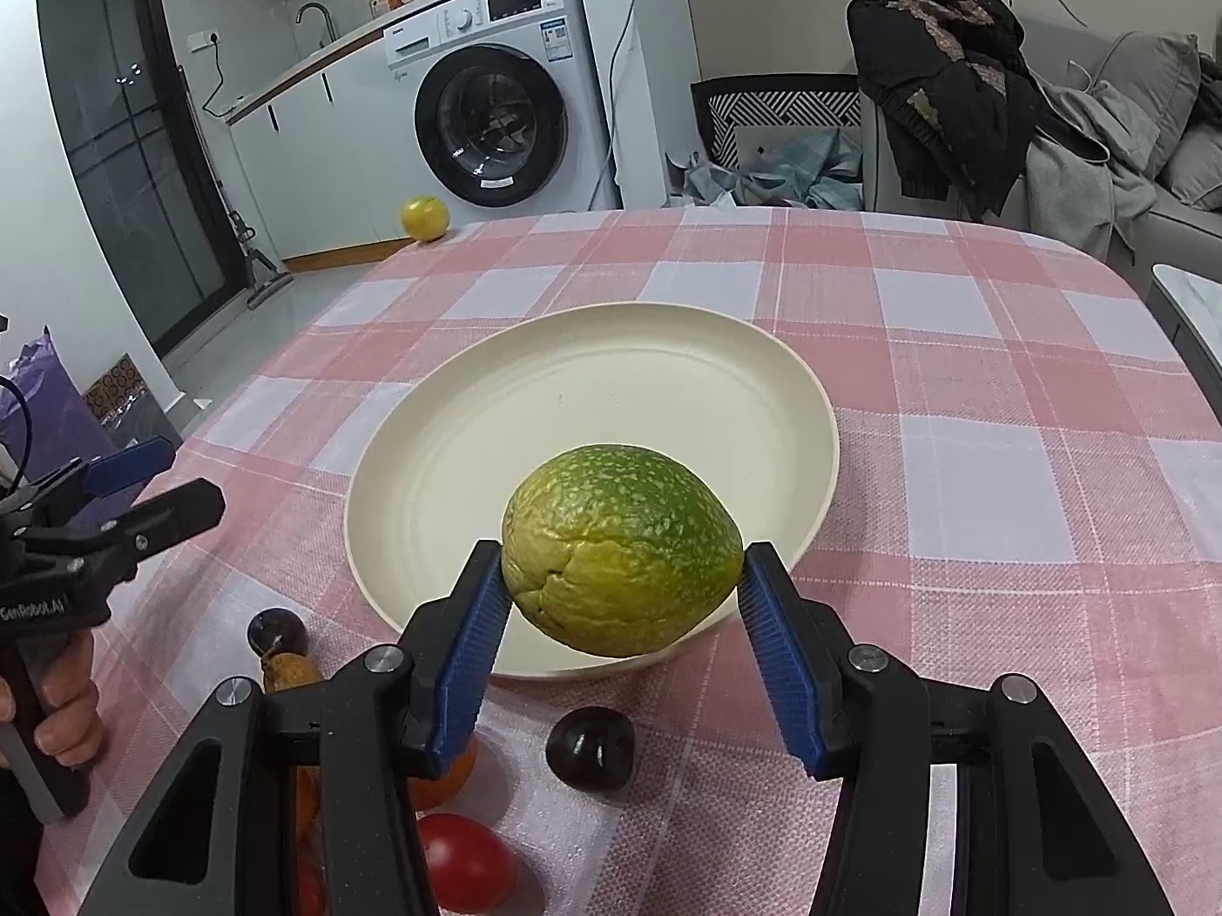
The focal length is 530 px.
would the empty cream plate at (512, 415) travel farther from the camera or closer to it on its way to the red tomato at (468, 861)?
closer
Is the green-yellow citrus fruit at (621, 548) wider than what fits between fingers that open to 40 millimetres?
yes
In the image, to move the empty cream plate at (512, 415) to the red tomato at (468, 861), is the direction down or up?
down
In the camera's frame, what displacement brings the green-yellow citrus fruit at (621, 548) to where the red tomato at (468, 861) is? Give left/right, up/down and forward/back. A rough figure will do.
39 millimetres to the left, 87 millimetres down and 1 millimetre back
